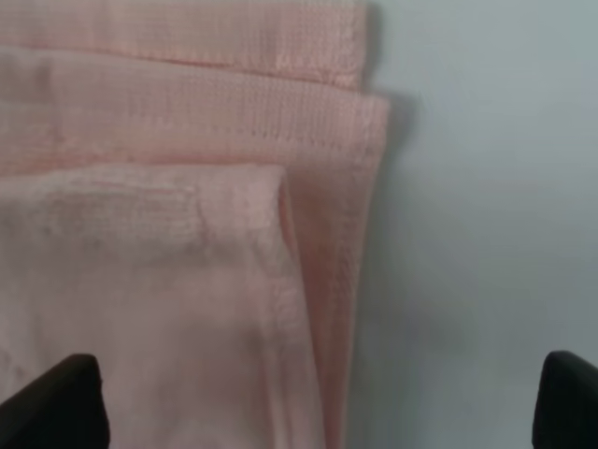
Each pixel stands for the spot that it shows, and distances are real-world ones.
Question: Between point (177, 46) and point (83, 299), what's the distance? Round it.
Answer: about 7 cm

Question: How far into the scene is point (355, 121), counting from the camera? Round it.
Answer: about 14 cm

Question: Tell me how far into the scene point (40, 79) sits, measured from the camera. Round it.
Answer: about 14 cm

